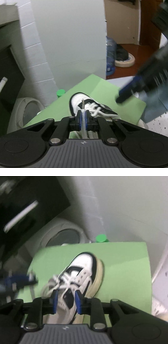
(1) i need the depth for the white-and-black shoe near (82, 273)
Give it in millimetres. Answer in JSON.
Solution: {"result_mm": 256}
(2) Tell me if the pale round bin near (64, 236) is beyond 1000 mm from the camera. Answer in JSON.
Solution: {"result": false}
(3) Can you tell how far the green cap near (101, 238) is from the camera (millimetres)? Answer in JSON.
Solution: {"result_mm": 483}
